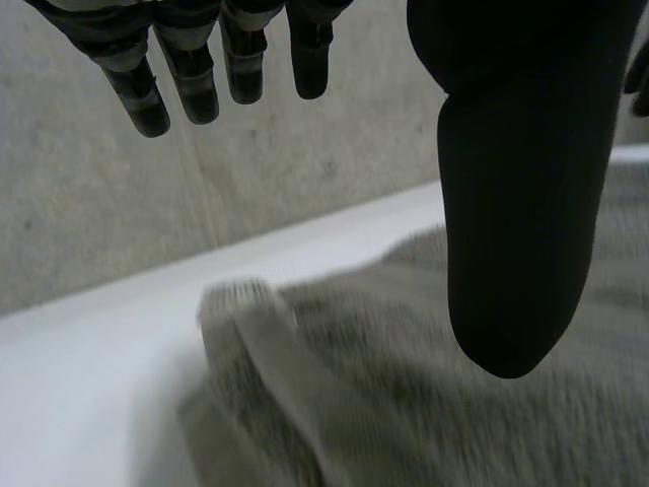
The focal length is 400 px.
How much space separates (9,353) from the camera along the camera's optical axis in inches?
15.78

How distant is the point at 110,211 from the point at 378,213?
388mm

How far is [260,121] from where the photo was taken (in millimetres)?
599

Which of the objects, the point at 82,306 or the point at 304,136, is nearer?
the point at 82,306

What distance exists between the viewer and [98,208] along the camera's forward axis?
517 mm

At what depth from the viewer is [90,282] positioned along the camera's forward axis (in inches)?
20.54

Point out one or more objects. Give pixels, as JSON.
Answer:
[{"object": "towel", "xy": [406, 407]}]

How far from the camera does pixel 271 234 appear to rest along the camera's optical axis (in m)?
0.62

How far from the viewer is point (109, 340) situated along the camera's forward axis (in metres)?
0.40

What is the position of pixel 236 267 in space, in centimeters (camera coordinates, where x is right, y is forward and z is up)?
(-11.7, 52.4, -2.7)

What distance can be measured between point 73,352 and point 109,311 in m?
0.07

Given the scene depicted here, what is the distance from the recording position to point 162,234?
55.6 cm

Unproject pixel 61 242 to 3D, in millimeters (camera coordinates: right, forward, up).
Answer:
(-336, 503, 5)

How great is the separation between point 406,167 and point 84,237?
526mm

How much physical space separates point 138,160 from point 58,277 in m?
0.18

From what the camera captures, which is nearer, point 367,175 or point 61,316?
point 61,316

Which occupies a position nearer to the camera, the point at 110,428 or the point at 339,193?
the point at 110,428

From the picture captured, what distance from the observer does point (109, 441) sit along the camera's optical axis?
0.28 m
